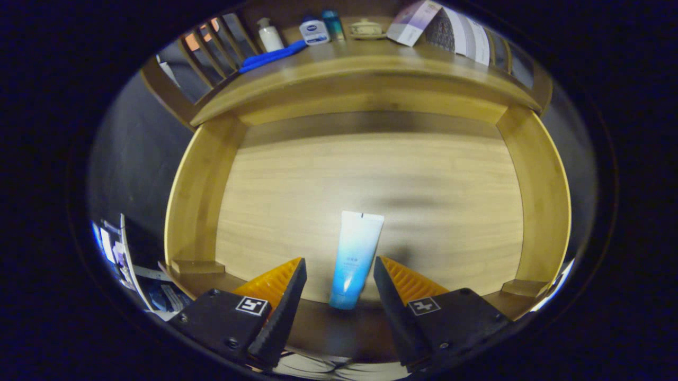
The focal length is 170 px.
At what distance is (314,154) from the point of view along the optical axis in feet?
0.797

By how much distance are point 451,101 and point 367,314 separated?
0.352 m

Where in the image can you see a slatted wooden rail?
(212, 47)

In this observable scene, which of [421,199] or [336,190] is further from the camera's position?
[336,190]

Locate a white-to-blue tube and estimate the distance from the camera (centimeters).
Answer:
(354, 254), 17.0 centimeters

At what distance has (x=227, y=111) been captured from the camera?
219 mm

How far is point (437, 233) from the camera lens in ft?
0.566

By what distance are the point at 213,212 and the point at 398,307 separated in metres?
0.293

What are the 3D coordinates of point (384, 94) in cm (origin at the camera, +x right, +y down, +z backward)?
(6.0, -16.8, -20.7)

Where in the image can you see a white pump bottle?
(269, 36)

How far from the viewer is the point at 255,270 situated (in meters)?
0.190

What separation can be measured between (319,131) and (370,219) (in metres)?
0.178

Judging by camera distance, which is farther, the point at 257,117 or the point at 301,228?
the point at 257,117

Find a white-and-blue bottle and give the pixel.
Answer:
(313, 30)

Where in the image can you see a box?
[413,21]

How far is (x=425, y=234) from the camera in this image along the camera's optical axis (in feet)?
0.574

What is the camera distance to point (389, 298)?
8.8cm

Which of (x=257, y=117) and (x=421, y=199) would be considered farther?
(x=257, y=117)

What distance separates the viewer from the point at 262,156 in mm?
260

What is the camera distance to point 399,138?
22.7cm

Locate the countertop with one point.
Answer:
(371, 61)

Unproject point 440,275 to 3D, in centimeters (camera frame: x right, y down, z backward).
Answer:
(11.3, 11.1, -15.1)

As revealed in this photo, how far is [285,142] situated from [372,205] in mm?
185
